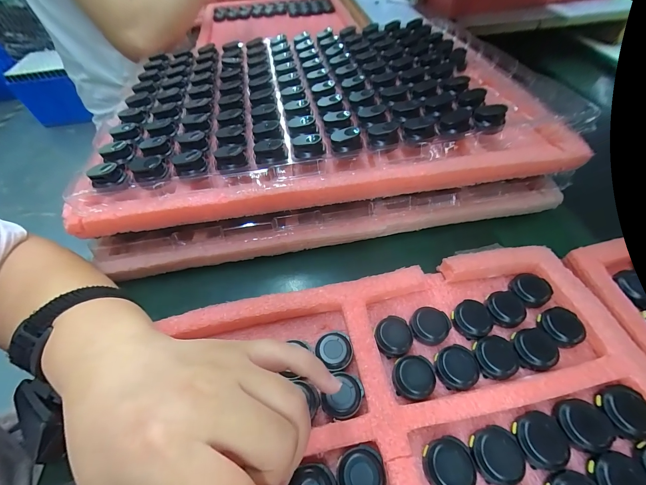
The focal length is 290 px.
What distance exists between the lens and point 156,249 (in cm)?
29.2

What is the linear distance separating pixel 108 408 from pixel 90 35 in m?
0.73

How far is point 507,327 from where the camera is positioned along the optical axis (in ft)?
0.78

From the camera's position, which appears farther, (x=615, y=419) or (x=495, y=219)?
(x=495, y=219)

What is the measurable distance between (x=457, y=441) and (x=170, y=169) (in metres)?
0.31

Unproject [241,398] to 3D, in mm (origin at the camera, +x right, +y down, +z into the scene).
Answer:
(-38, 73, 135)

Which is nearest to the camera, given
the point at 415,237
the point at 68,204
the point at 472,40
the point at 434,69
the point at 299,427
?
the point at 299,427

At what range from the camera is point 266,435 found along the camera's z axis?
0.416 ft

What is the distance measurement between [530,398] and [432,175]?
186 millimetres

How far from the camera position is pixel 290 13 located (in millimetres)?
781

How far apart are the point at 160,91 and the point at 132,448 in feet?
1.38

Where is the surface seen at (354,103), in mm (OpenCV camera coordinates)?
(36, -157, 331)

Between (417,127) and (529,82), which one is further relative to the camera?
(529,82)

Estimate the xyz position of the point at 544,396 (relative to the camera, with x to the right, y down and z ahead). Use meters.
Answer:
(0.150, 0.104, 0.198)

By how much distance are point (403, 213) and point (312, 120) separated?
13.4 cm

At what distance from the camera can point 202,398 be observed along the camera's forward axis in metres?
0.13

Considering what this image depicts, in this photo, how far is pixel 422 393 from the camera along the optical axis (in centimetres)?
20.5

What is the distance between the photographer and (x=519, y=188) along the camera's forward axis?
12.55 inches

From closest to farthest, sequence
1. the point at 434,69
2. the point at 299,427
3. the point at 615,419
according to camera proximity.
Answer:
the point at 299,427 < the point at 615,419 < the point at 434,69

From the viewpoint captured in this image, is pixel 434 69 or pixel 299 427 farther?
pixel 434 69

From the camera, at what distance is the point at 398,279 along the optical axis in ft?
0.83

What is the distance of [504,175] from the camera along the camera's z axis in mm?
282

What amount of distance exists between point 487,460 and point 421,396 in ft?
0.16
